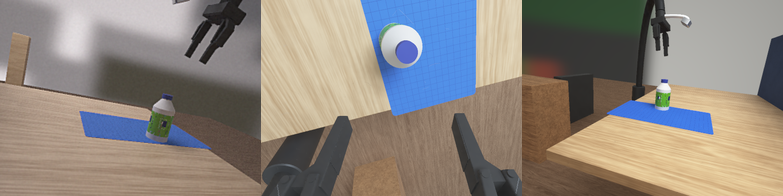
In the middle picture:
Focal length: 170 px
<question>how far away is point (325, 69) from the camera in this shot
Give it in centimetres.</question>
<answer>Around 36.1 cm</answer>
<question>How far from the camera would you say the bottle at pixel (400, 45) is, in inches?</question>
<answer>Around 8.8 in</answer>
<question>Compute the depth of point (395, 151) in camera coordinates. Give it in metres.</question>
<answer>Around 1.417 m</answer>
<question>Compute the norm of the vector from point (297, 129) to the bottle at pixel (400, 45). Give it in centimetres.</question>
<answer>Around 32.9 cm</answer>
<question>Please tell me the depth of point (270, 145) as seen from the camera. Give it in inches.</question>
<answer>Around 49.4 in</answer>
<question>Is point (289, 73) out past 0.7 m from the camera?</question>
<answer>No</answer>
